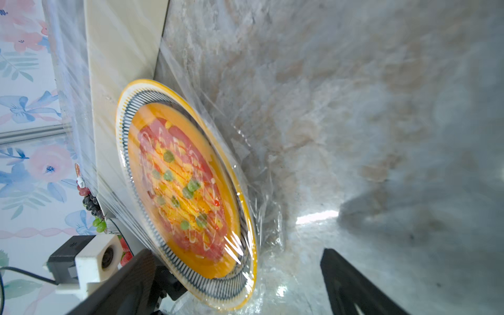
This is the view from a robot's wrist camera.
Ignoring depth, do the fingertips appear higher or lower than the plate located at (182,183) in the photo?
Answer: lower
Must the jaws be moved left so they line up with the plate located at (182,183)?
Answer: yes
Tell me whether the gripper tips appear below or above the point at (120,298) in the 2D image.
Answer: above
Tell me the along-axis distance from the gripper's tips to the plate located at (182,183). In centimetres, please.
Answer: roughly 8.4 centimetres
